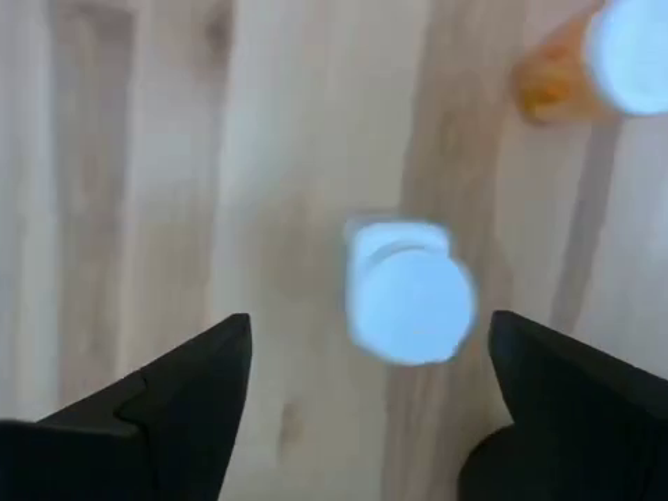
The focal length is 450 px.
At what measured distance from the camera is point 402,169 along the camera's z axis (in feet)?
0.731

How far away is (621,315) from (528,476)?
10.1cm

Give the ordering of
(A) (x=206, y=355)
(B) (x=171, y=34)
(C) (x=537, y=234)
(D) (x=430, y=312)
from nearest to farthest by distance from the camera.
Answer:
(A) (x=206, y=355)
(D) (x=430, y=312)
(B) (x=171, y=34)
(C) (x=537, y=234)

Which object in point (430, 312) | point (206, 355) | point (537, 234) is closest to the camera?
point (206, 355)

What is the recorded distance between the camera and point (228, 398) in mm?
88

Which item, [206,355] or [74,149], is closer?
[206,355]

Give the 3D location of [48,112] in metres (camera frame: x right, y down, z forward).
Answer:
(-0.133, -0.064, 0.207)

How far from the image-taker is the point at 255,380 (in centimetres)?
23.4

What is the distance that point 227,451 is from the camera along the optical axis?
0.293ft

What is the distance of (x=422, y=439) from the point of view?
0.247 meters

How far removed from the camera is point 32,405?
227 millimetres

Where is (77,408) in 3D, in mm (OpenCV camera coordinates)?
(-36, 22, 62)

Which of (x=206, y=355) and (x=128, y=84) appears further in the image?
(x=128, y=84)

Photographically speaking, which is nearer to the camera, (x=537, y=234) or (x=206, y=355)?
(x=206, y=355)

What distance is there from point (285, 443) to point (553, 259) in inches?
6.77

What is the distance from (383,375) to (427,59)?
0.160 metres

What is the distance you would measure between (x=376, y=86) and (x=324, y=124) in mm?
30

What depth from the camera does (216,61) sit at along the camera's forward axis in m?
0.209

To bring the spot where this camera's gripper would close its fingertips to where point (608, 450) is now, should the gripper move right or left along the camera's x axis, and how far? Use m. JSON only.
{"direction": "right", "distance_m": 0.032}

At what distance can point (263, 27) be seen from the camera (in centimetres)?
20.8

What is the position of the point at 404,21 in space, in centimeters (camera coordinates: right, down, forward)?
(3.3, -10.7, 21.2)

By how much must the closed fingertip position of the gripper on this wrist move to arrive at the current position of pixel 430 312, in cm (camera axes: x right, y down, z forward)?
(2.0, -0.2, 2.4)

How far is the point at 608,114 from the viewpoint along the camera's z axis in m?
0.166

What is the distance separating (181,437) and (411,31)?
0.205 meters

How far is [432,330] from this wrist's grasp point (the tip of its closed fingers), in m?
0.033

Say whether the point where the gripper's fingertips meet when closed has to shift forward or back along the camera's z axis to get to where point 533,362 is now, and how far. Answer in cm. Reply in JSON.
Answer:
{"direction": "back", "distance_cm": 2.3}

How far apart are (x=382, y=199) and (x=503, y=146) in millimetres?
66
